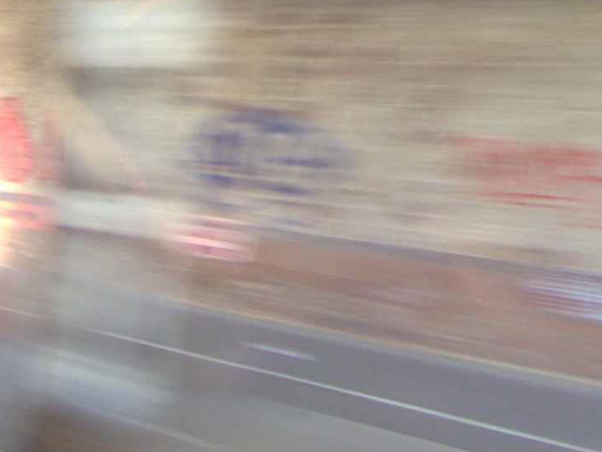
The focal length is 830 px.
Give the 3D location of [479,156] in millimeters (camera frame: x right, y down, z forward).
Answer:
(1840, -695, 8688)

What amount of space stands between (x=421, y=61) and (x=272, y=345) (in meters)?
3.36

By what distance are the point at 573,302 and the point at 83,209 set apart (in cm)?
615

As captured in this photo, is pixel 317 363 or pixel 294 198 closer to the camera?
pixel 317 363

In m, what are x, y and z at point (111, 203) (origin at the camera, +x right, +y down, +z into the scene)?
(-0.71, -0.08, 3.05)

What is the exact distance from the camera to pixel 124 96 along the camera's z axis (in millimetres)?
3268

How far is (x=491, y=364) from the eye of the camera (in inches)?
330

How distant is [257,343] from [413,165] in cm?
256

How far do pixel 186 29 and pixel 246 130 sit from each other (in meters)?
1.61

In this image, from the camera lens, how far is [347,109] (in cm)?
939

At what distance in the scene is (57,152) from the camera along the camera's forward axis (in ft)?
9.54

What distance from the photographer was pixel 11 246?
9.93 feet

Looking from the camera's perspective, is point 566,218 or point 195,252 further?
point 195,252

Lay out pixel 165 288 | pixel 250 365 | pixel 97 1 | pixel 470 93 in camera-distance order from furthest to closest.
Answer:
pixel 165 288 → pixel 470 93 → pixel 250 365 → pixel 97 1

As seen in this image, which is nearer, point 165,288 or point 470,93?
point 470,93

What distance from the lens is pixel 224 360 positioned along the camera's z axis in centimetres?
708

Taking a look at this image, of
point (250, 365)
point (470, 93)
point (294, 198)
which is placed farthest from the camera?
point (294, 198)

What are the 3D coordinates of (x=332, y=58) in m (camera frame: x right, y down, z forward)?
(0.36, -1.84, 9.52)

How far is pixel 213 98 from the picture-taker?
10.3 meters

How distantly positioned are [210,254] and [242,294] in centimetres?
64

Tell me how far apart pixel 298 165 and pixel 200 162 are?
141 centimetres

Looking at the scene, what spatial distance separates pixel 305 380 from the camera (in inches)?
261

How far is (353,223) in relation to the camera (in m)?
9.31
